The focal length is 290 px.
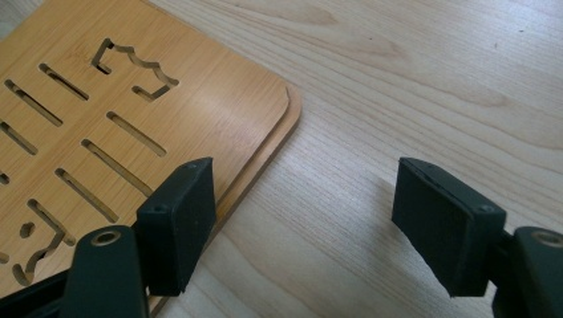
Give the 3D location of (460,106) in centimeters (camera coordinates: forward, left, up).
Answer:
(12.0, -7.5, 2.2)

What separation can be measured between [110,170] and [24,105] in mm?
58

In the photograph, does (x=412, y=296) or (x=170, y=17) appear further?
(x=170, y=17)

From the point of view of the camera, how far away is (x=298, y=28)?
5.53 inches

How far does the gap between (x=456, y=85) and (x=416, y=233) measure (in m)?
0.077

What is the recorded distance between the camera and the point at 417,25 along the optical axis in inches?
5.30

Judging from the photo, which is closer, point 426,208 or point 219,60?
point 426,208

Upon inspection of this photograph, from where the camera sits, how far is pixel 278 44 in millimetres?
138

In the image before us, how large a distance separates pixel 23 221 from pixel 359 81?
15.0 cm

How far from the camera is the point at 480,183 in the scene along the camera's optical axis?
0.110 metres

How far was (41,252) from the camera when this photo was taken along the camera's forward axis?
110mm

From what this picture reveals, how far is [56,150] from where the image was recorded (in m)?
0.122

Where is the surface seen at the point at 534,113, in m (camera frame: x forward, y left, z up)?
(0.116, -0.103, 0.018)

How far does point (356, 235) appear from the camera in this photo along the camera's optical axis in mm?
108

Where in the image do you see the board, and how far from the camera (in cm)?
(133, 100), 12.7 cm

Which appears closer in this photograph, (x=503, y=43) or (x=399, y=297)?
(x=399, y=297)

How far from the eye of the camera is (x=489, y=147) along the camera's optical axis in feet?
0.372

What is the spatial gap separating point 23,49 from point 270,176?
0.140 metres
